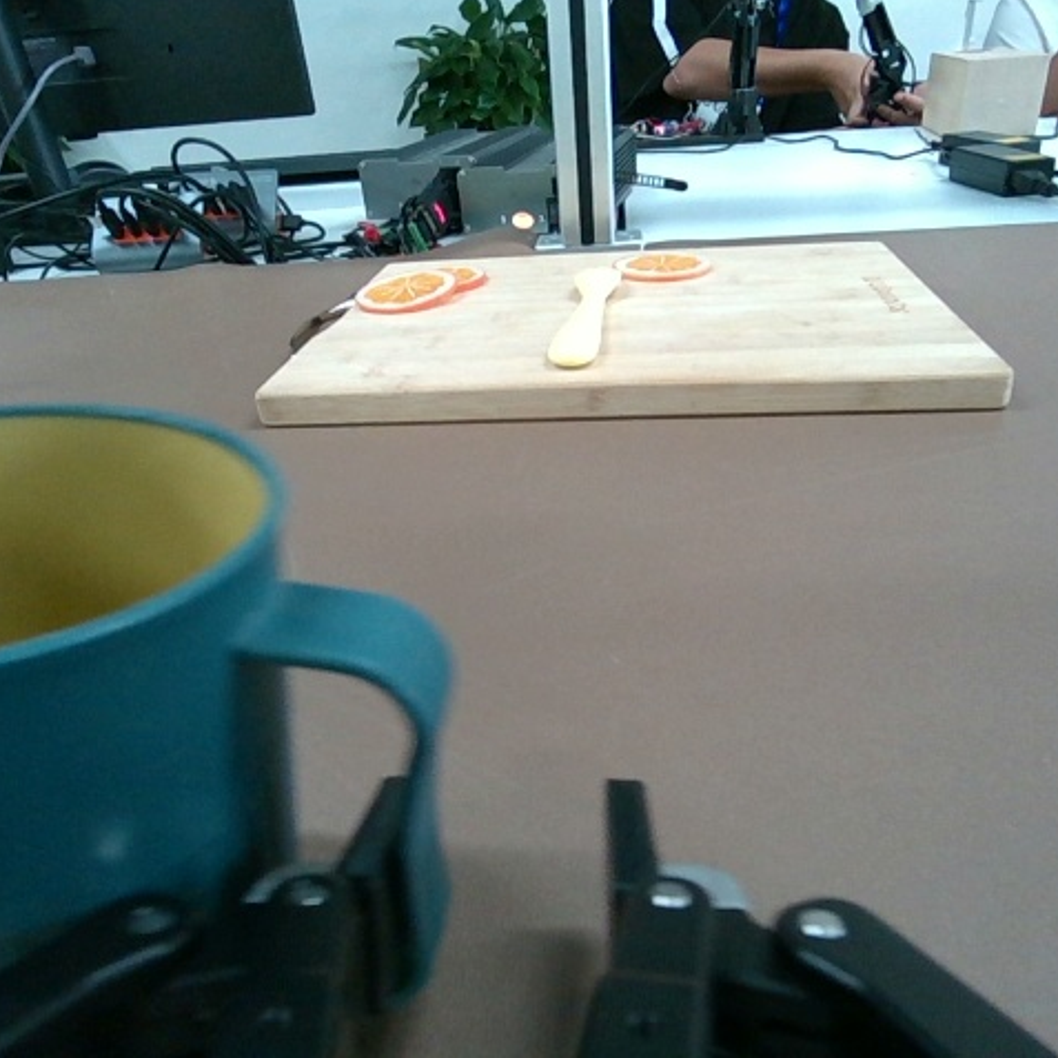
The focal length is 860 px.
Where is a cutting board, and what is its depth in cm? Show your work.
Location: (792, 327)
Endpoints: (312, 339), (964, 324)
Size in pixels = √((964 - 312)² + (339 - 324)²) = 652 px
True size ≈ 32.3 cm
Depth = focal length × true size / size in pixels = 860 × 32.3 / 652 = 42.6 cm
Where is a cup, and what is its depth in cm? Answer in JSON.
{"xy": [67, 753], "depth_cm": 9.7}
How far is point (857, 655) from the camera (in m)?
0.23
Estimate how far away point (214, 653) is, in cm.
10.5
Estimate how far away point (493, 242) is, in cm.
64.5
